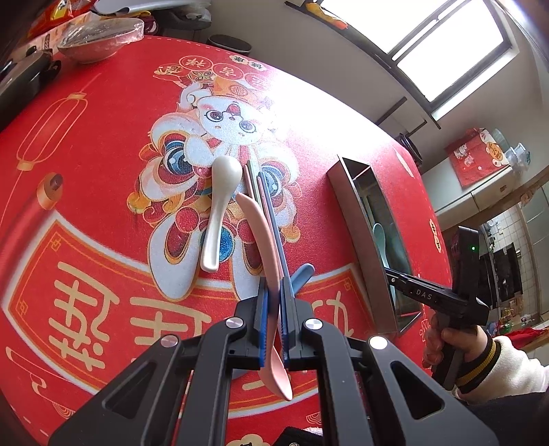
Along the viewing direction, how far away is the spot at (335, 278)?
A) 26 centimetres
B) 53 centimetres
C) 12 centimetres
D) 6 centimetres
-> A)
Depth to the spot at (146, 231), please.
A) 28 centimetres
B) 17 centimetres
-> B)
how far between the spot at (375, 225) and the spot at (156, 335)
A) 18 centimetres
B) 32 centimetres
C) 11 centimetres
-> B)
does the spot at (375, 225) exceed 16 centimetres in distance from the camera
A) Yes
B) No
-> A)
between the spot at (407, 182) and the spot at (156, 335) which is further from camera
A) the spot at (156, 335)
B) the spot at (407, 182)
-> B)
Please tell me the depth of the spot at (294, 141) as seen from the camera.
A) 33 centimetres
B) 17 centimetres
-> A)
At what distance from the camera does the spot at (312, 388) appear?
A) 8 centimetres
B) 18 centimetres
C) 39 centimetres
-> B)
